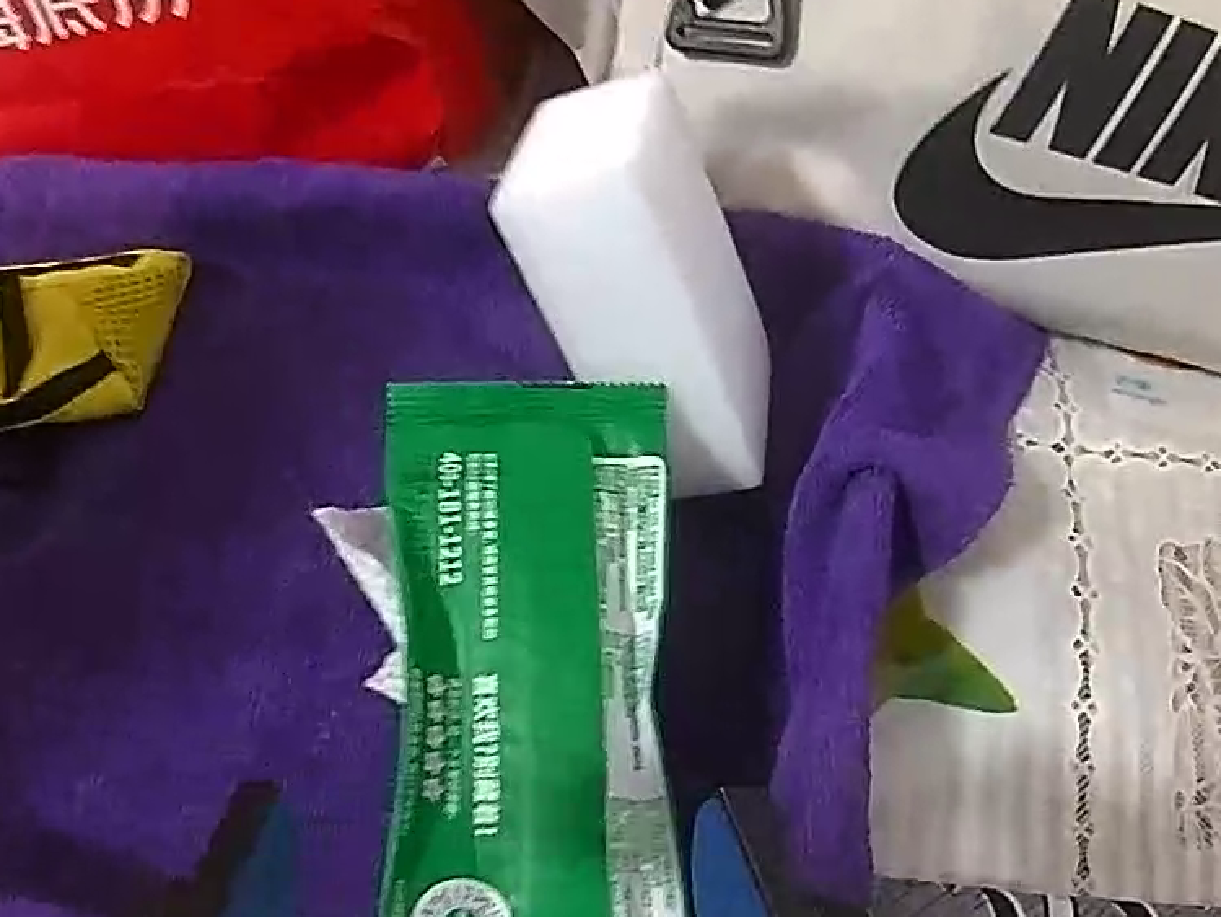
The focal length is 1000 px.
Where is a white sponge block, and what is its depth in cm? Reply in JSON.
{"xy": [640, 264], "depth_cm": 17.6}
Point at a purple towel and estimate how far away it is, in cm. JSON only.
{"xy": [152, 590], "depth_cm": 24.1}
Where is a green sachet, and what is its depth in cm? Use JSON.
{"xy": [534, 720], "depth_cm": 17.6}
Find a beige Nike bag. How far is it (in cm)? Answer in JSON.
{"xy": [1129, 20], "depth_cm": 16.9}
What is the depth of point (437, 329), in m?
0.266
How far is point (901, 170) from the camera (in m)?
0.215
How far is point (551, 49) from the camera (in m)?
0.318
